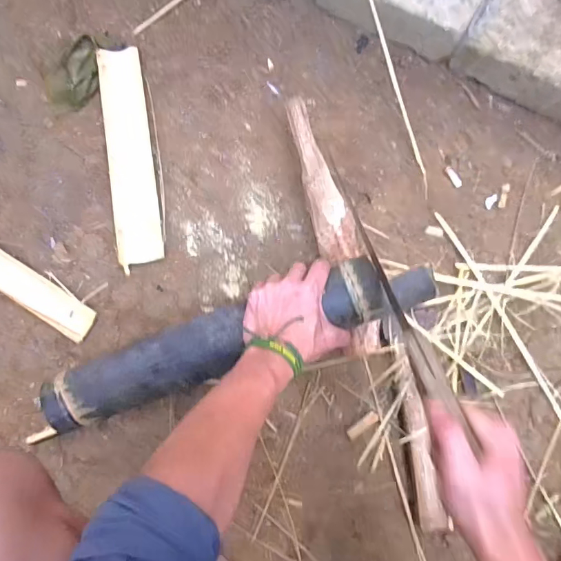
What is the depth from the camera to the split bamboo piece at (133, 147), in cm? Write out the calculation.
Edges: (122, 49), (144, 263)
Physical size across the view ≈ 32.5 cm
Size in pixels = √((144 − 122)² + (263 − 49)²) = 215 px
Focal length ≈ 440 px
Depth = focal length × physical size ÷ size in pixels = 440 × 32.5 ÷ 215 = 66.5 cm
